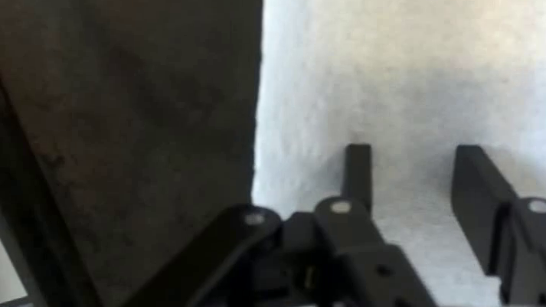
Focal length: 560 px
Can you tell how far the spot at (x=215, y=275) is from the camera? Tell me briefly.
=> Close to 4.1 inches.
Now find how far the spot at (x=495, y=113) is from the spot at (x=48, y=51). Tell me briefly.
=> My estimate is 4.8 inches.
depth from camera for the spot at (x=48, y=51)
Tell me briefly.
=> Looks like 6.0 inches.
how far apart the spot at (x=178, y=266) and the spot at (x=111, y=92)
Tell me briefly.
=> The distance is about 2.7 inches.
